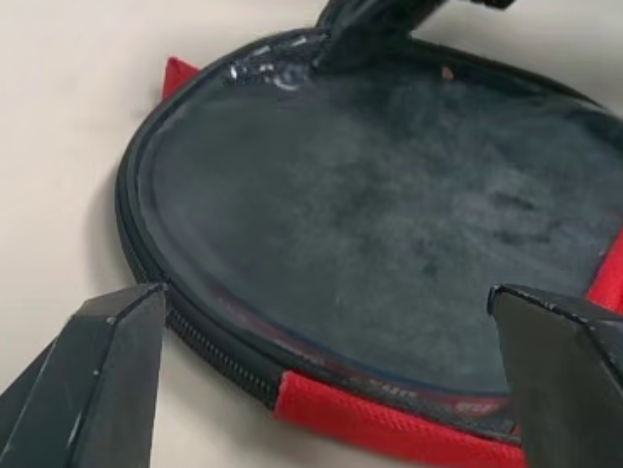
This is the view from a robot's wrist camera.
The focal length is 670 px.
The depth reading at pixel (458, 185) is 23.4cm.
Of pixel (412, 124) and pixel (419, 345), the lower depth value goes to pixel (419, 345).
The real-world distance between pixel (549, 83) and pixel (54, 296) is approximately 20.7cm.
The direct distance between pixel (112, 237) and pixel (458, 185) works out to 11.7cm.
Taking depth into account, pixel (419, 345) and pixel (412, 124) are 10.3cm apart.
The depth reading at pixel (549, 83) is 27.8cm.
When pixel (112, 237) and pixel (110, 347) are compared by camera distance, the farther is pixel (112, 237).
